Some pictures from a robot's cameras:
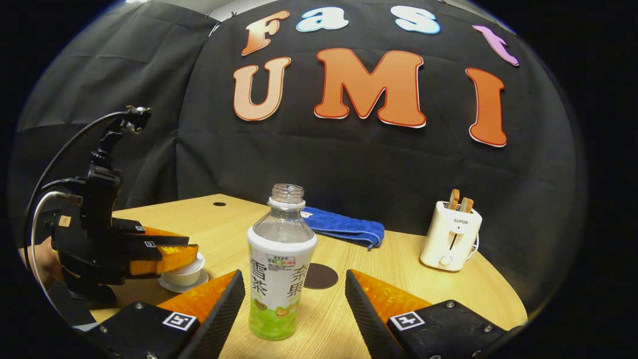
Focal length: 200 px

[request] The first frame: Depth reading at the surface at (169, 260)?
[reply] 16.4 cm.
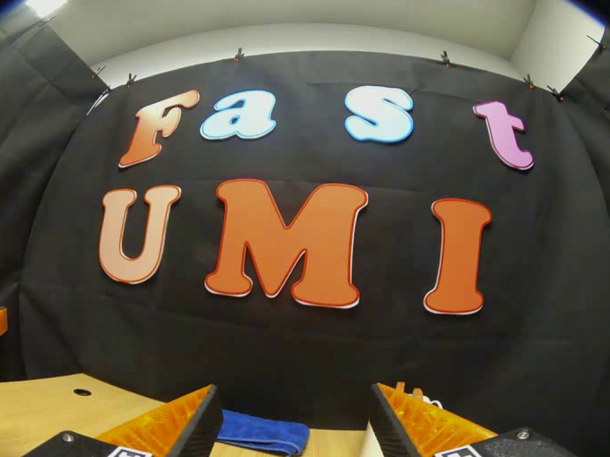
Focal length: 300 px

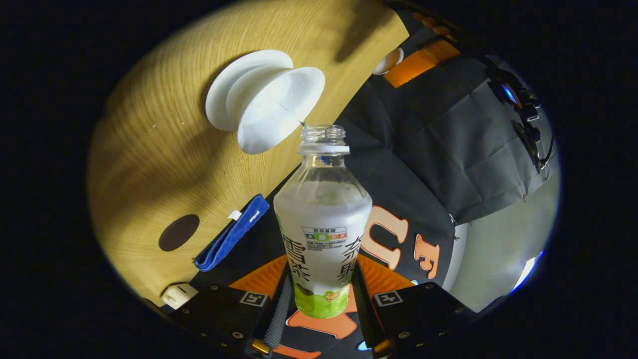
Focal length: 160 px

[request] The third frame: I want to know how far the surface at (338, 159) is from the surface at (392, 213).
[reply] 71.1 cm.
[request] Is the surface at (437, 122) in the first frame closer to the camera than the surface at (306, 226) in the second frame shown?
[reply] Yep.
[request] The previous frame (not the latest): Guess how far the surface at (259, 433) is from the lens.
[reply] 44.6 cm.
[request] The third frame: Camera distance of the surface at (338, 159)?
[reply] 7.9 cm.
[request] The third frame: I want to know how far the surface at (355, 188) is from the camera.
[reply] 7.8 cm.
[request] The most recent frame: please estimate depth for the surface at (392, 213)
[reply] 68.8 cm.
